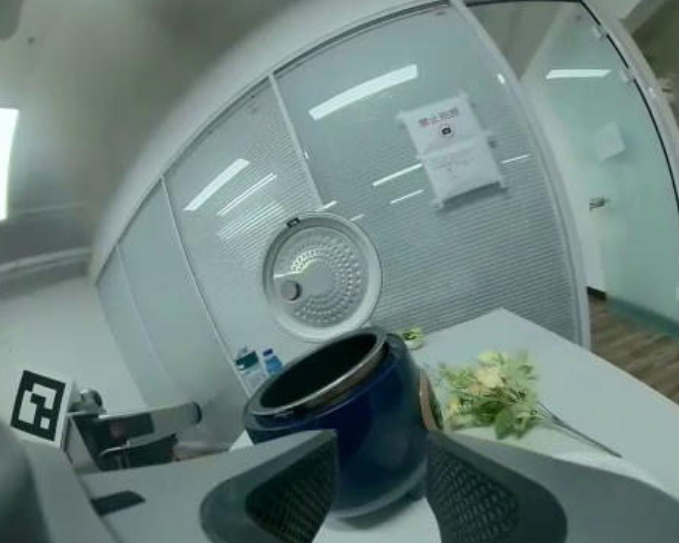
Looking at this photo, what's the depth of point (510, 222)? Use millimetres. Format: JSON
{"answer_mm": 909}
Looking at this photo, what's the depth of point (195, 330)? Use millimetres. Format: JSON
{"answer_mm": 1671}
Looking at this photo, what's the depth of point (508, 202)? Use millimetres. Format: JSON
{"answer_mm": 903}
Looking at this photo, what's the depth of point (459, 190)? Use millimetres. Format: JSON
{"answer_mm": 966}
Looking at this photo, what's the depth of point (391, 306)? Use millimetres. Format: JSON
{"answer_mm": 1137}
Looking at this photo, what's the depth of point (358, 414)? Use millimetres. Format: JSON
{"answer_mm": 209}
